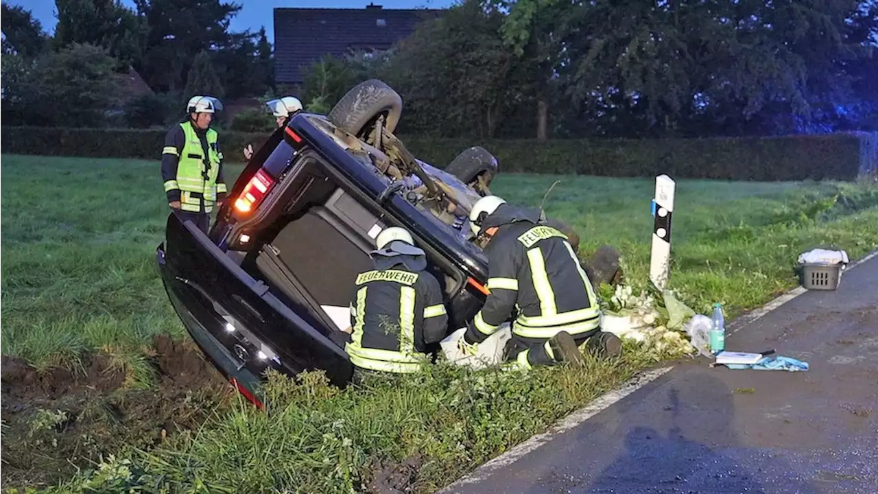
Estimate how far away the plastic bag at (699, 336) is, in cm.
582.0
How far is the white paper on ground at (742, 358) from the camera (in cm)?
554.7
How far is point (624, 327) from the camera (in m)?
5.79
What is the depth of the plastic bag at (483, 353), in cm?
523.0
